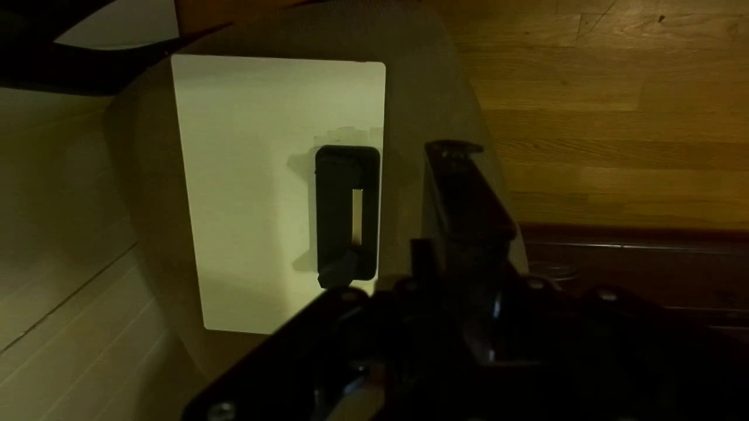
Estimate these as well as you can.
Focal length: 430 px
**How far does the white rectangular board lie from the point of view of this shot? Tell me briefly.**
Estimated at 40.4 cm.

